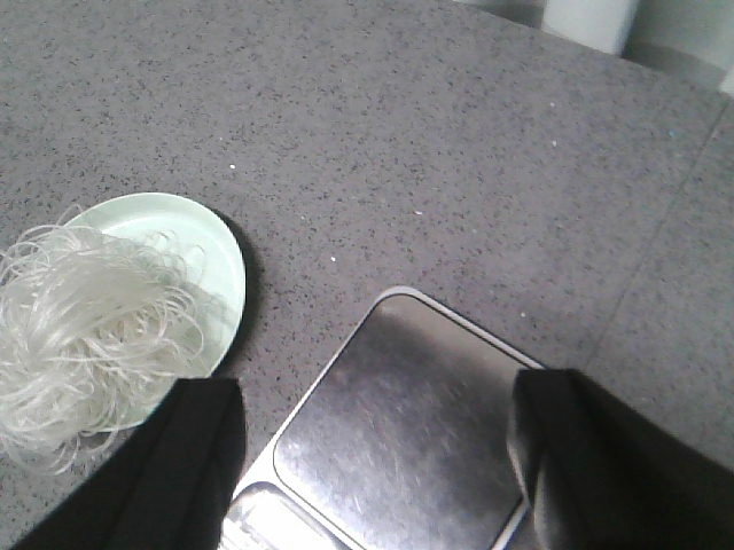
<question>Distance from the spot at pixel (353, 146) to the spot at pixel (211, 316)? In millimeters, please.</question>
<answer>About 178mm.</answer>
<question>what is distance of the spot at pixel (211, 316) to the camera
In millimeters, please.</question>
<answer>About 416mm.</answer>
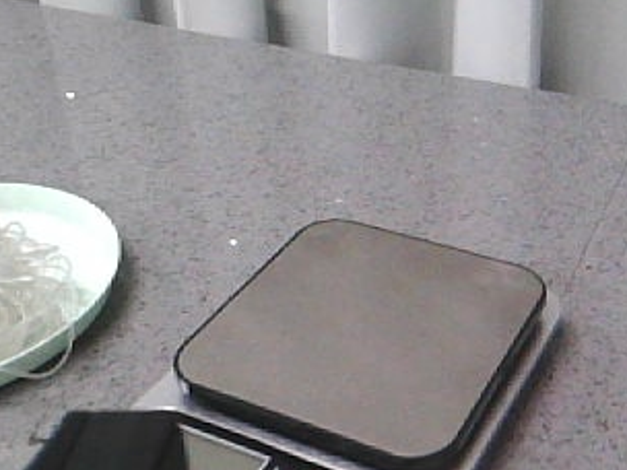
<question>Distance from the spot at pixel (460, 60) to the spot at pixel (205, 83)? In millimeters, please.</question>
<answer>About 199mm.</answer>
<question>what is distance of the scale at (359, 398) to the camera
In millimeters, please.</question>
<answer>About 428mm.</answer>
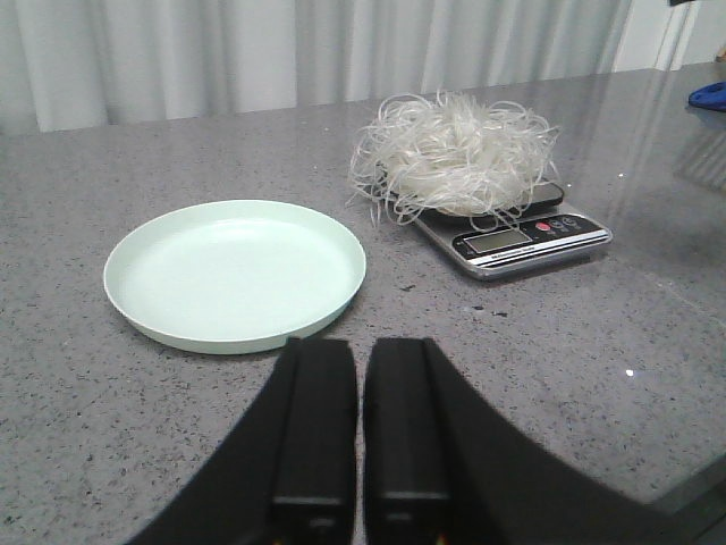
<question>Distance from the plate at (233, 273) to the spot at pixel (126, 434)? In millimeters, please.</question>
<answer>About 150mm.</answer>
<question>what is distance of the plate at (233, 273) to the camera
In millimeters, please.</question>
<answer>About 421mm.</answer>
